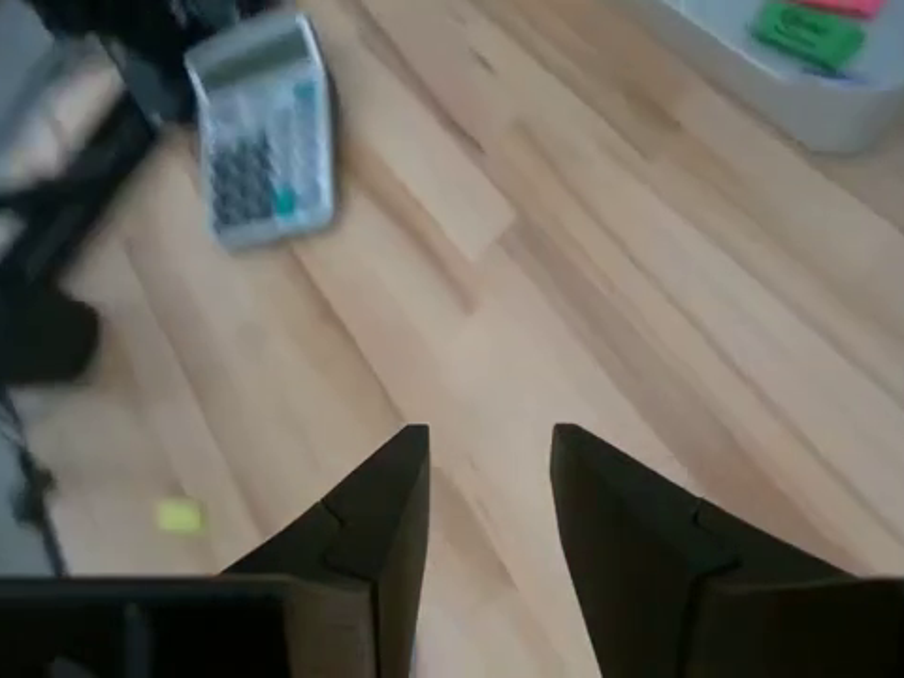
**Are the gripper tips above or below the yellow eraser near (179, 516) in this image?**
Above.

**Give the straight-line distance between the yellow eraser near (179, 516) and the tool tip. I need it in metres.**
0.417 m.

